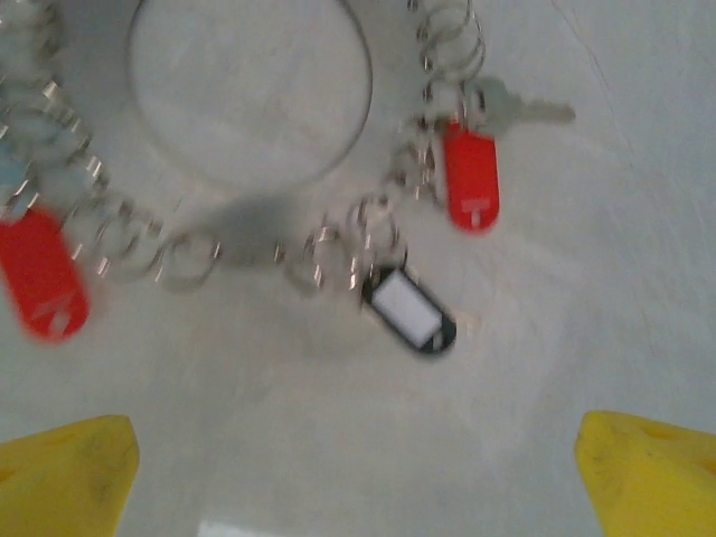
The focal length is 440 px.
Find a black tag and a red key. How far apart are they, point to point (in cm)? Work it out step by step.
Black tag: pixel (404, 304), depth ≈ 17.9 cm
Red key: pixel (43, 280), depth ≈ 14.5 cm
Gap across the image ≈ 12.5 cm
Depth gap = 17.9 − 14.5 = 3.4 cm
Total distance = √(gap across the image² + depth gap²) = √(12.5² + 3.4²) = 13.0 cm
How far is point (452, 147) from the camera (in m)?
0.175
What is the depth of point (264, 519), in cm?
17.8
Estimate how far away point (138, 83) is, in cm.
15.2
